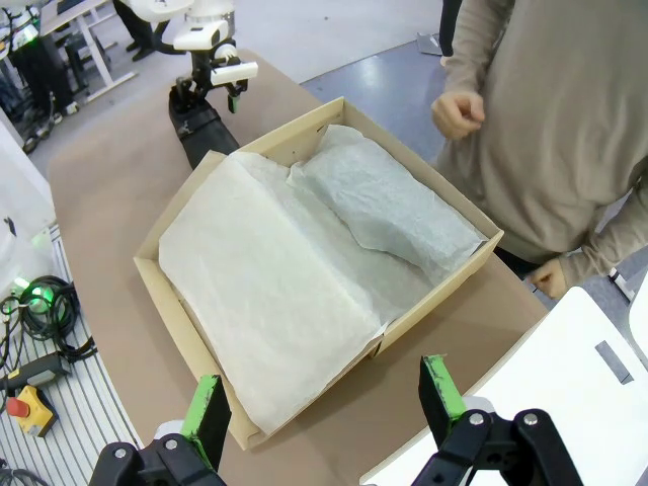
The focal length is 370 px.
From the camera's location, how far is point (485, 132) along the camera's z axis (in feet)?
1.830

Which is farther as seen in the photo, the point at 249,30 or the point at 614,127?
the point at 249,30

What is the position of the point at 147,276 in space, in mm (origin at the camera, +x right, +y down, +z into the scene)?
(-262, 38, 497)

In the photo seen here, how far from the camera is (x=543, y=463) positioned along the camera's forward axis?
0.068 m

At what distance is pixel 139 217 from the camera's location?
1.956ft

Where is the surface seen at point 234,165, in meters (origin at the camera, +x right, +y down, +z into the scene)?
(-0.124, -0.118, 0.484)

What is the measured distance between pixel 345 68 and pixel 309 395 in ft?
7.816

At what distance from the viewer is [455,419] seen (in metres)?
0.094

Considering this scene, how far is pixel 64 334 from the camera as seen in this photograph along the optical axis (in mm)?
620

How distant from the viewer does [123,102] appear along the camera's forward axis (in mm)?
2216

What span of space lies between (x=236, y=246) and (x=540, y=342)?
0.380 metres

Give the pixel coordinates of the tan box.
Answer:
(446, 294)

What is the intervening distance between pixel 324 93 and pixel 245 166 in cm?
187.7

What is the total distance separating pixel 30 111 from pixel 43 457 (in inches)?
123.78

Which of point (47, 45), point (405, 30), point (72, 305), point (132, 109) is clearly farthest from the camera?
point (405, 30)

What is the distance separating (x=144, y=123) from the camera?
0.731m

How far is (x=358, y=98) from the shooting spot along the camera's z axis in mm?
2114

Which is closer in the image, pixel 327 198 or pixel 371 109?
pixel 327 198
